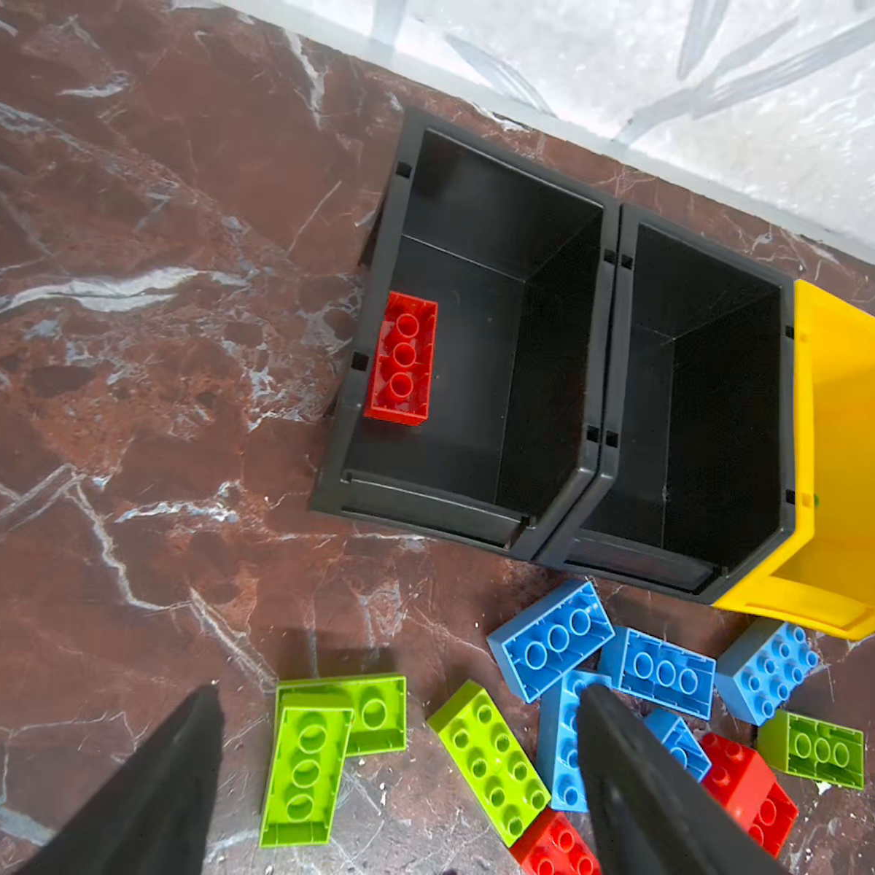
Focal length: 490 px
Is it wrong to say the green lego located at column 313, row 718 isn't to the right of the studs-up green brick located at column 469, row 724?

no

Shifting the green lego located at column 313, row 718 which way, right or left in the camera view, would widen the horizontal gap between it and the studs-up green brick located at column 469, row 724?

left

